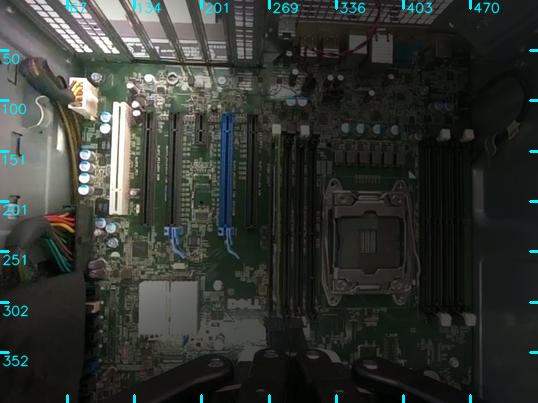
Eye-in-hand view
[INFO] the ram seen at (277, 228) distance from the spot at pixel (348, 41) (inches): 6.1
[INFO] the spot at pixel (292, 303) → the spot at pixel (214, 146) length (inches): 5.6
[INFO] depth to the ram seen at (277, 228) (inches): 10.5
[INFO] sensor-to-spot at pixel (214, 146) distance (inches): 10.6
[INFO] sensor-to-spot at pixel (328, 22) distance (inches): 9.6
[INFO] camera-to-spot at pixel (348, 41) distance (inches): 10.0
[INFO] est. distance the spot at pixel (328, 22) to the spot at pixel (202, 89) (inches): 4.3
